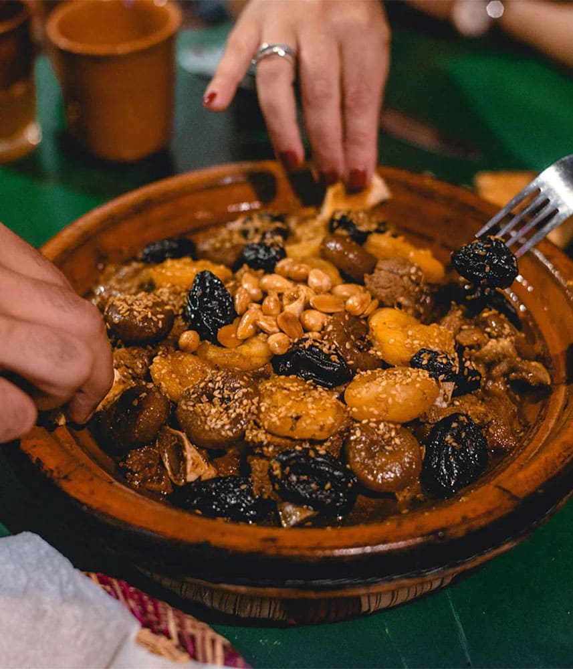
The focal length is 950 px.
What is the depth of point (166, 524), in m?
0.323
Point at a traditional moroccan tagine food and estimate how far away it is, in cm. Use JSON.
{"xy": [314, 368], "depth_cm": 37.3}
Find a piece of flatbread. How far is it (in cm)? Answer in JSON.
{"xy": [354, 199], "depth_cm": 47.0}
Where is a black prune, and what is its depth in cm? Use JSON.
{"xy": [222, 499], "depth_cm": 34.5}
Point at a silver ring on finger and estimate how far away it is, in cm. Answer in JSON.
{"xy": [274, 51], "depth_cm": 46.8}
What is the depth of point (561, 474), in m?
0.338
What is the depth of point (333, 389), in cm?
37.7
